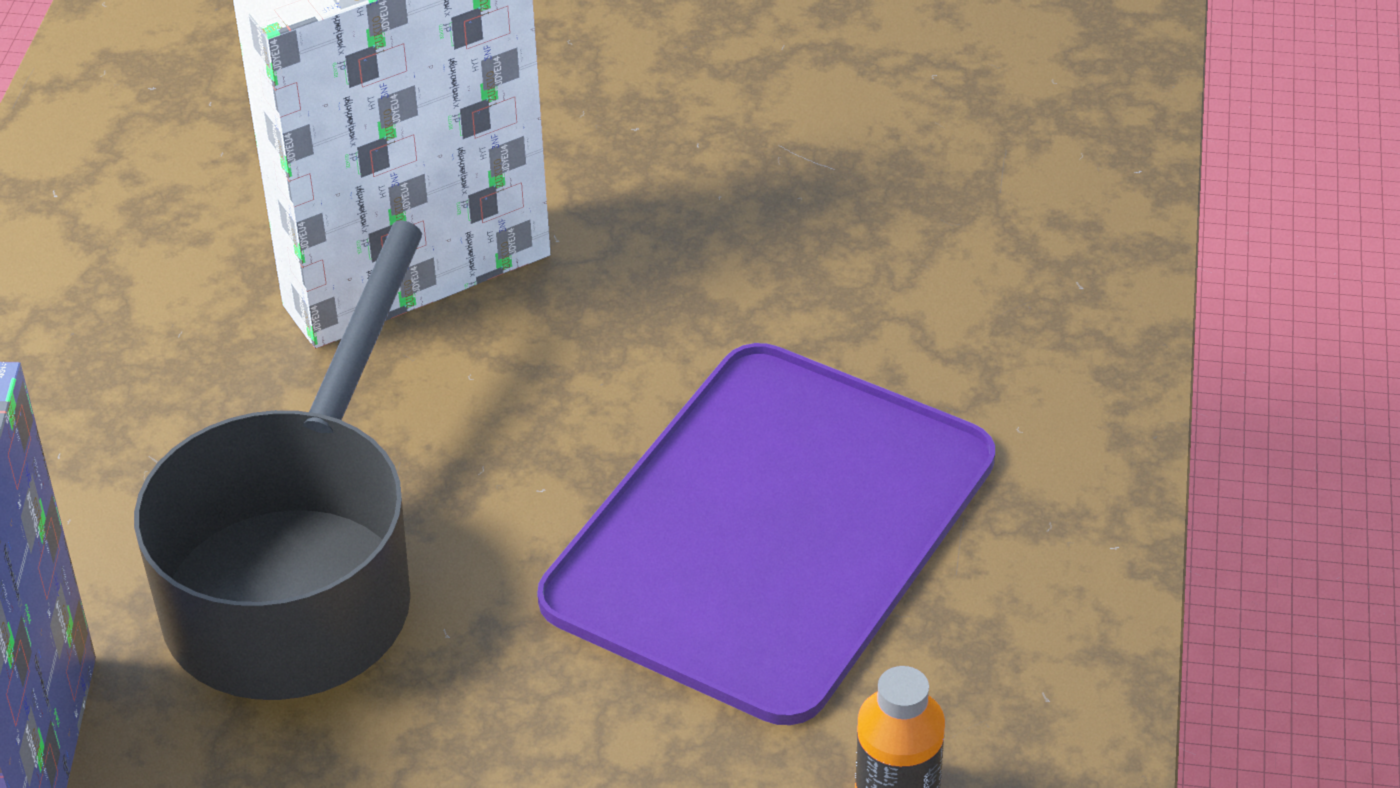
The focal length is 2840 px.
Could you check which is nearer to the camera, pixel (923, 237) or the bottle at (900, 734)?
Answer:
the bottle at (900, 734)
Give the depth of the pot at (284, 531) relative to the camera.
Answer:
approximately 1.92 metres
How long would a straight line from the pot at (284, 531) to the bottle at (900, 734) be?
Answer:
approximately 0.48 metres
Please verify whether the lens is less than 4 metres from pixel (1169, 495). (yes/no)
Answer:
yes
